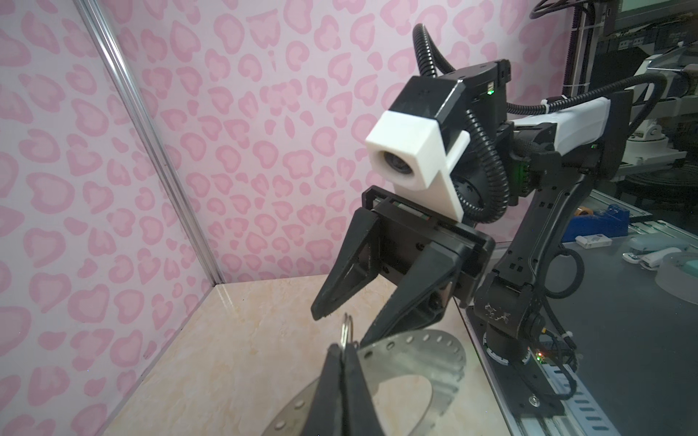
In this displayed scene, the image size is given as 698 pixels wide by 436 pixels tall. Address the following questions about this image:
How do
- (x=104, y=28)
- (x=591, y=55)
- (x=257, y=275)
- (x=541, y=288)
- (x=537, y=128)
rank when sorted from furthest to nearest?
1. (x=257, y=275)
2. (x=104, y=28)
3. (x=591, y=55)
4. (x=541, y=288)
5. (x=537, y=128)

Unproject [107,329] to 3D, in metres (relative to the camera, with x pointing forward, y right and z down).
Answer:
(0.521, -0.495, 0.223)

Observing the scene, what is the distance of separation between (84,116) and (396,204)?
28.20 inches

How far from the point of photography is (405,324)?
0.539ft

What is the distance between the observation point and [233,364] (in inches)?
21.01

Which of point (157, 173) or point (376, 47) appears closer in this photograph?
point (376, 47)

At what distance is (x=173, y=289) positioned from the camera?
69.3 centimetres

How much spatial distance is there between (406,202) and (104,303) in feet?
2.211

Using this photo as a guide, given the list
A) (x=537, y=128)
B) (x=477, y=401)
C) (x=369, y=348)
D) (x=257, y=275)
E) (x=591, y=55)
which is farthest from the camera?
(x=257, y=275)

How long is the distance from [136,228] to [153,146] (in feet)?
0.696

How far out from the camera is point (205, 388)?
49.7cm

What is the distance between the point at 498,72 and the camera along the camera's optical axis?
0.577 feet

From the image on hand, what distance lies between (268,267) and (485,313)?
2.127 ft

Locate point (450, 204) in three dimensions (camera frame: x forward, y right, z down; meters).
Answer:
(0.154, 0.070, -0.008)

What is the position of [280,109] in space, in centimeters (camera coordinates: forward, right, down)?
(62.8, -15.0, -26.1)

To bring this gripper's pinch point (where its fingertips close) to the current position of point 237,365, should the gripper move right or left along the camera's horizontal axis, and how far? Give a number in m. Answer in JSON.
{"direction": "left", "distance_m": 0.220}

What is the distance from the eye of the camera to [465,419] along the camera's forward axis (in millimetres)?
371

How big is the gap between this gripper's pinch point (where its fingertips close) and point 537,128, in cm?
27.7

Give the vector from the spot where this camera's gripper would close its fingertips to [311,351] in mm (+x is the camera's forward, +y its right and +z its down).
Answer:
(428, -59, 216)

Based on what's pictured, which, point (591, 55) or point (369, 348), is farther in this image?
point (591, 55)

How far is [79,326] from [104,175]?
301mm

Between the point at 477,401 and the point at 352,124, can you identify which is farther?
the point at 352,124

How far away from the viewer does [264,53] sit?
0.582 m

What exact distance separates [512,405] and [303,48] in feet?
2.463

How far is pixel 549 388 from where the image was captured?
1.222 ft

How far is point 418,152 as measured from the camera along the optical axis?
11.1cm

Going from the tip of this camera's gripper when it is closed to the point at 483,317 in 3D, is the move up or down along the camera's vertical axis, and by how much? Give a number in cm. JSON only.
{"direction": "down", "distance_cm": 9.6}
